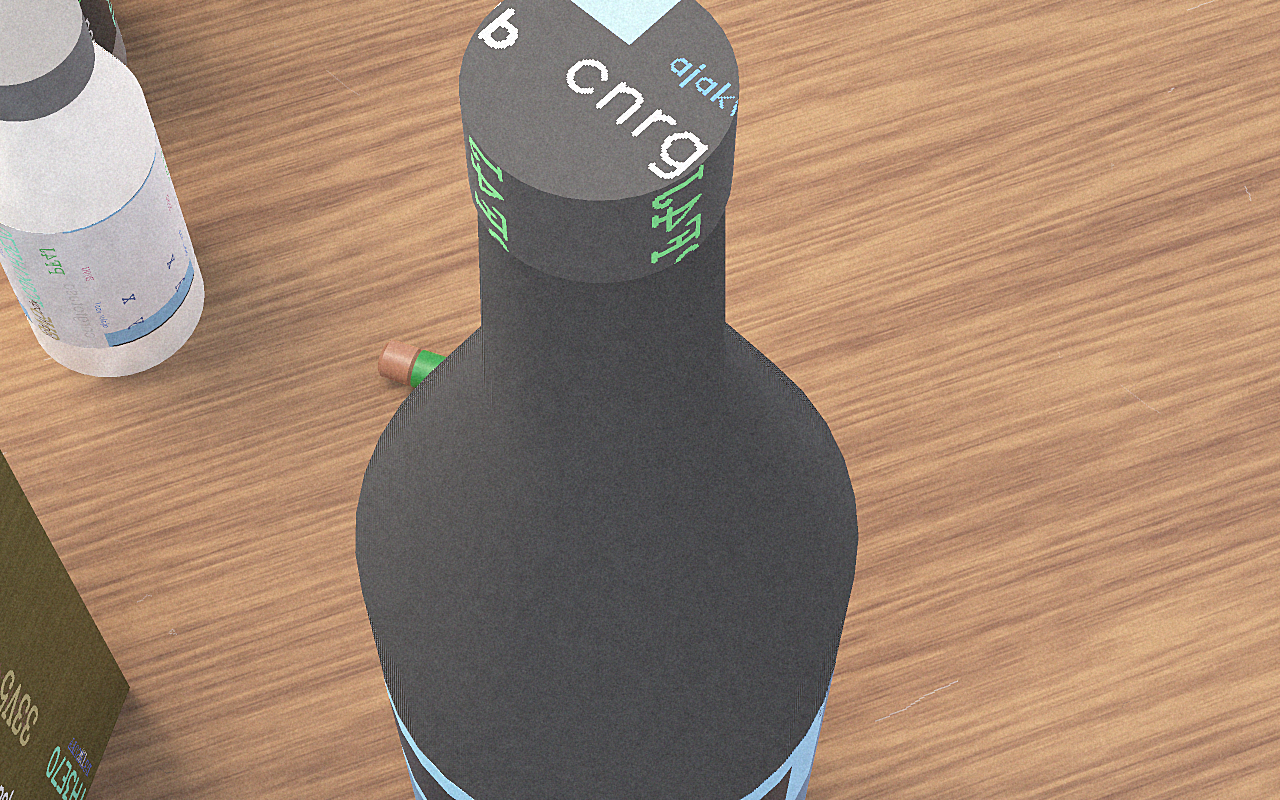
The camera sees the spot at pixel x=642, y=790 at a depth of 34.3 centimeters.
When the spot at pixel x=1068, y=71 and the bottle near x=605, y=451 are compared by distance to the camera, the closer is the bottle near x=605, y=451.
The bottle near x=605, y=451 and the spot at pixel x=1068, y=71 sit about 35.7 centimeters from each other.
The camera depth at the spot at pixel x=989, y=202 is 59.5 centimeters.
The nearer to the camera, of the spot at pixel x=21, y=576 and the spot at pixel x=718, y=236, is the spot at pixel x=718, y=236.
The estimated depth of the spot at pixel x=609, y=664 from the camera is 31.9 centimeters.
